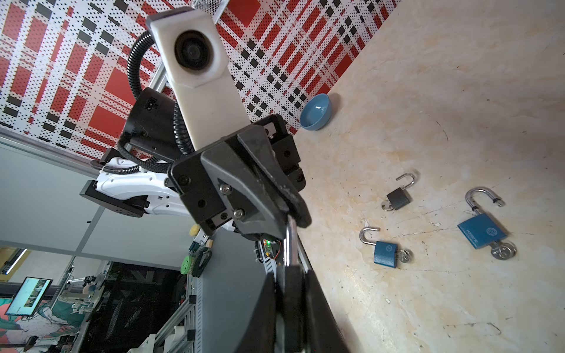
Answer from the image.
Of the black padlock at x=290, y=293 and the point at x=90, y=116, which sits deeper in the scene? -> point at x=90, y=116
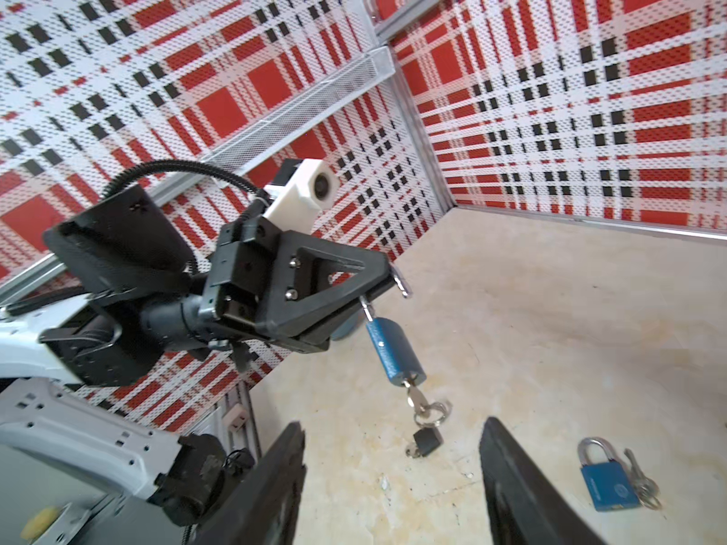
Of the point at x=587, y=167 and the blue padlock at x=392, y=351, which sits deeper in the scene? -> point at x=587, y=167
